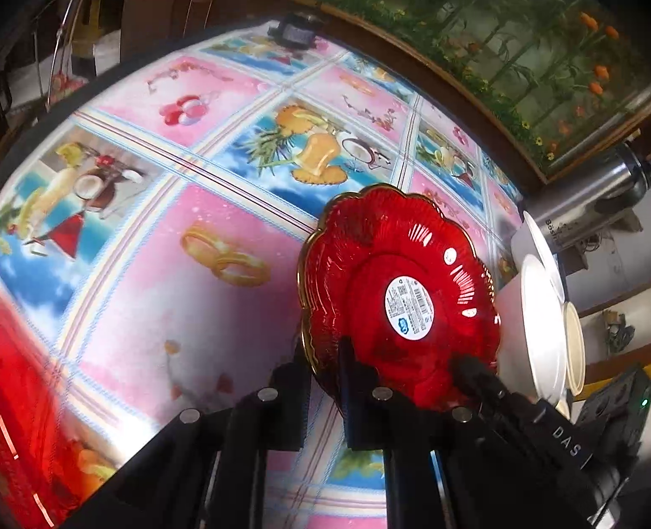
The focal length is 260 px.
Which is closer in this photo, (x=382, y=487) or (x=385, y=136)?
(x=382, y=487)

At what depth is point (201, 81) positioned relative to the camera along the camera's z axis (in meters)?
0.176

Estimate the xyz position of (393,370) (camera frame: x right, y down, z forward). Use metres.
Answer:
(0.041, 0.063, 0.143)

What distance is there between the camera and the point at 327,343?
109mm

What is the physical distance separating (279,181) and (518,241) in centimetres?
27.9

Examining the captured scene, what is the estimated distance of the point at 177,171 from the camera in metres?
0.137

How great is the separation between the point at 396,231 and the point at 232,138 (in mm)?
133

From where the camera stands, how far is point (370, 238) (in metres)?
0.155

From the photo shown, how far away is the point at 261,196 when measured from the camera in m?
0.154

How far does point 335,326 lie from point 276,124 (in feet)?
0.539

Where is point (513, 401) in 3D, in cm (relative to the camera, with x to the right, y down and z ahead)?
(10.4, 7.4, 10.0)

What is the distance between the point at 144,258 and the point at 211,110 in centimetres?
13.2

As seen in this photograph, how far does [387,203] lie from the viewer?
6.13 inches

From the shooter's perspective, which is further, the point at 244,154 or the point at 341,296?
the point at 244,154

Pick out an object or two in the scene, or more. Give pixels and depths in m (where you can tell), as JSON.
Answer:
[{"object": "larger red plate", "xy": [6, 472]}, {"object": "table", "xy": [192, 287], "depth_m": 0.118}, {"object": "steel flask", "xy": [589, 201]}]

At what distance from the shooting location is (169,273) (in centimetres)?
11.5

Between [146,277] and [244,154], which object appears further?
[244,154]

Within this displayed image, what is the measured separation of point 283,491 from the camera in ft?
0.305
